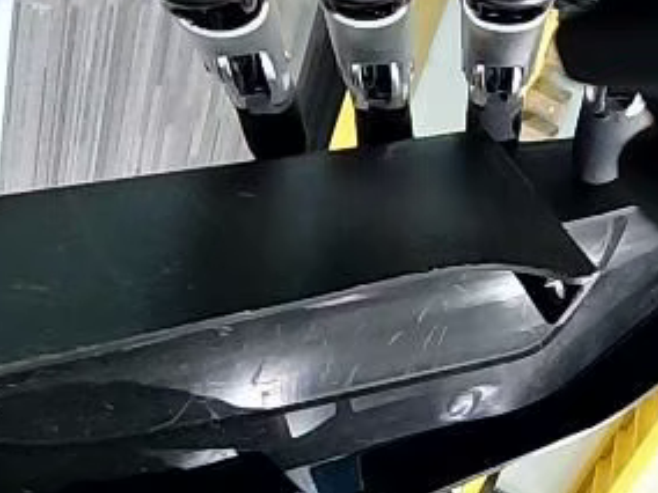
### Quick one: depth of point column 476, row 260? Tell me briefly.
13.1 centimetres from the camera.

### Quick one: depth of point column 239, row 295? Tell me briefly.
12.2 centimetres from the camera.

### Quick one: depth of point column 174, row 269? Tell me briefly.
12.5 centimetres from the camera.

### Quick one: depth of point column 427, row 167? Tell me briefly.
14.8 centimetres from the camera.

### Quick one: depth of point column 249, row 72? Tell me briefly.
14.7 centimetres from the camera.

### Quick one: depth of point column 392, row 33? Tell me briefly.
14.5 centimetres from the camera.

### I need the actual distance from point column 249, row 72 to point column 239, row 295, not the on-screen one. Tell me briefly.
Close to 4.8 centimetres.

